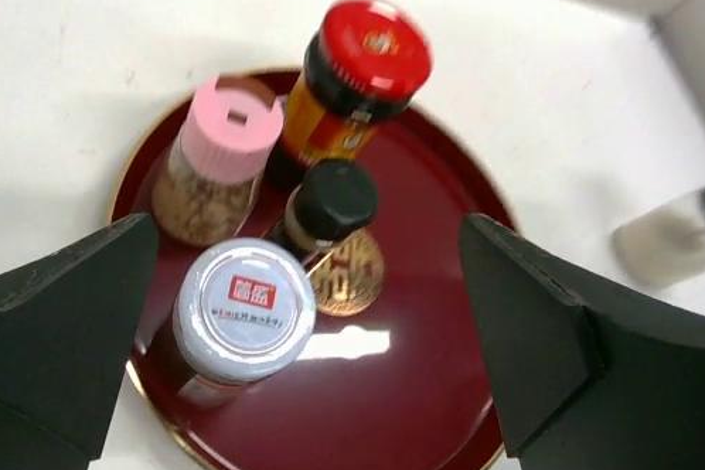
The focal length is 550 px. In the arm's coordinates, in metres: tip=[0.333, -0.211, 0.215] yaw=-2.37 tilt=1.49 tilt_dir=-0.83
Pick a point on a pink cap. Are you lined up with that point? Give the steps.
Pink cap: pixel (234, 123)
Where the gripper would land if lowered vertically: (211, 336)
Gap right in the image ~ -0.004 m
Gap up in the image ~ 0.099 m
Image right, in the arm's axes = (cos(yaw), sin(yaw)) = (cos(-2.37), sin(-2.37)) = (-0.717, -0.697)
Image up, in the arm's axes = (-sin(yaw), cos(yaw)) = (0.697, -0.717)
Move = gap right * image right + gap up * image up = -0.004 * (-0.717, -0.697) + 0.099 * (0.697, -0.717) = (0.072, -0.068) m
New position = tip + move = (0.333, -0.211) + (0.072, -0.068) = (0.405, -0.279) m
Length of the move = sqrt(0.072**2 + (-0.068)**2) = 0.099 m
Lined up (within 0.02 m)? 0.099 >= 0.02, so no
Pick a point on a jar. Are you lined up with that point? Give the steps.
Jar: pixel (208, 179)
Where the gripper would land if lowered vertically: (211, 336)
Gap right in the image ~ -0.008 m
Gap up in the image ~ 0.084 m
Image right, in the arm's axes = (cos(yaw), sin(yaw)) = (cos(-2.37), sin(-2.37)) = (-0.717, -0.697)
Image up, in the arm's axes = (-sin(yaw), cos(yaw)) = (0.697, -0.717)
Move = gap right * image right + gap up * image up = -0.008 * (-0.717, -0.697) + 0.084 * (0.697, -0.717) = (0.064, -0.055) m
New position = tip + move = (0.333, -0.211) + (0.064, -0.055) = (0.397, -0.266) m
Length of the move = sqrt(0.064**2 + (-0.055)**2) = 0.084 m
Lined up (within 0.02 m)? 0.084 >= 0.02, so no
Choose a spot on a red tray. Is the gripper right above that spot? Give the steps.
Red tray: pixel (394, 421)
Where the gripper would land if lowered vertically: (211, 336)
Gap right in the image ~ 0.139 m
Gap up in the image ~ -0.009 m
Image right, in the arm's axes = (cos(yaw), sin(yaw)) = (cos(-2.37), sin(-2.37)) = (-0.717, -0.697)
Image up, in the arm's axes = (-sin(yaw), cos(yaw)) = (0.697, -0.717)
Move = gap right * image right + gap up * image up = 0.139 * (-0.717, -0.697) + (-0.009) * (0.697, -0.717) = (-0.106, -0.090) m
New position = tip + move = (0.333, -0.211) + (-0.106, -0.090) = (0.227, -0.301) m
Length of the move = sqrt((-0.106)**2 + (-0.090)**2) = 0.139 m
Lined up (within 0.02 m)? 0.139 >= 0.02, so no
